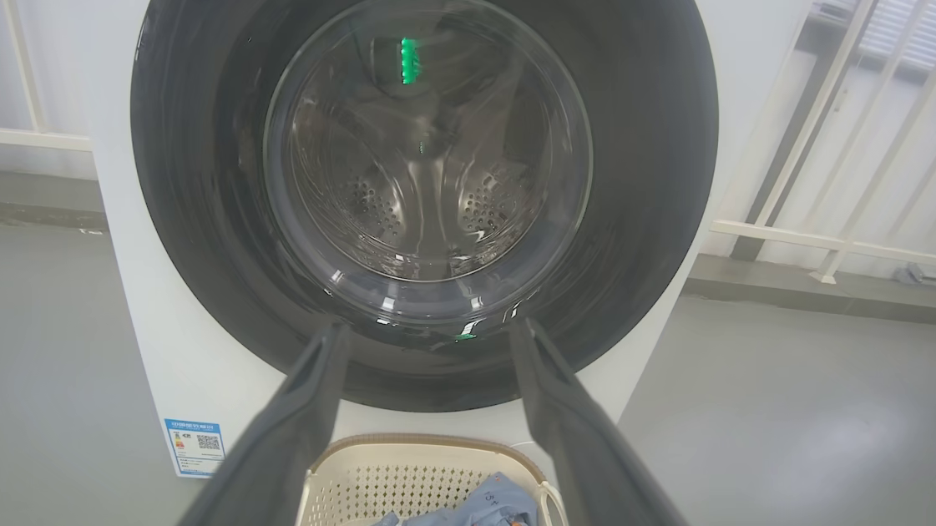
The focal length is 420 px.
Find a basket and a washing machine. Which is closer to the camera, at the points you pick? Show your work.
Basket: at (406, 474), depth: about 50.7 cm
Washing machine: at (417, 149), depth: about 38.4 cm
Depths: 38.4 < 50.7
Closer: washing machine
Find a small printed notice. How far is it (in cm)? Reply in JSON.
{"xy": [194, 437], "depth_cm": 48.6}
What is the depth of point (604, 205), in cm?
35.6
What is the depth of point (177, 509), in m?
0.499
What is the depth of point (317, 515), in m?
0.464
